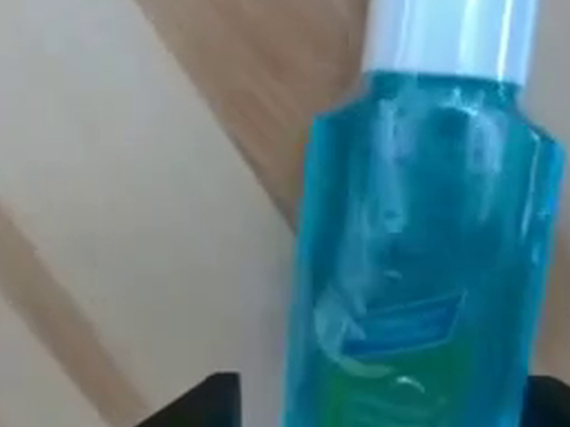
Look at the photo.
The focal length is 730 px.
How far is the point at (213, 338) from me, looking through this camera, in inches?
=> 4.5 in
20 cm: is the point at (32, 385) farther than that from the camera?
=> nope
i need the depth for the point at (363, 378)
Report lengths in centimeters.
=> 9.4 cm
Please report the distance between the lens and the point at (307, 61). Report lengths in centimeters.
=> 11.0 cm
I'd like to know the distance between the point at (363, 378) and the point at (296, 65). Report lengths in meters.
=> 0.047 m
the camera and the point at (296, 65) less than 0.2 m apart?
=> yep
